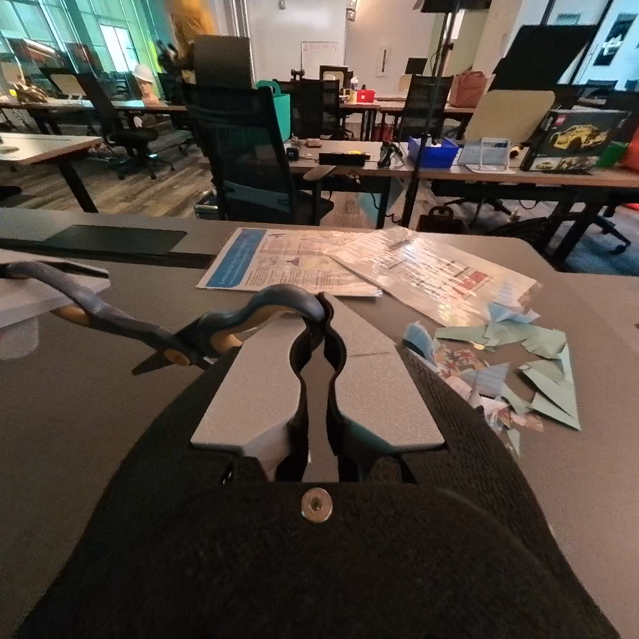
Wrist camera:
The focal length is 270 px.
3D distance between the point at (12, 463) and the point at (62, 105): 5.2 m
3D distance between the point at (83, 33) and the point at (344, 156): 6.9 m
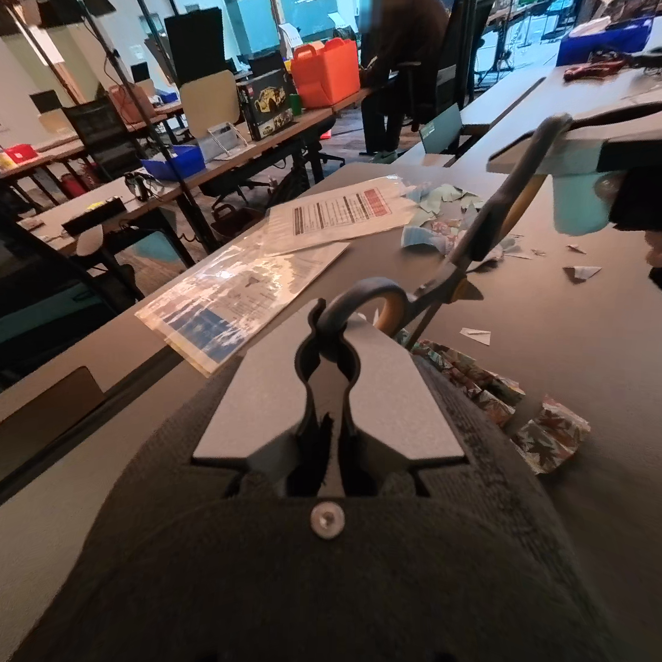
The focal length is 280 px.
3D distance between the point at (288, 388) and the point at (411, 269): 0.3 m
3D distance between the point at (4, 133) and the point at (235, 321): 7.3 m
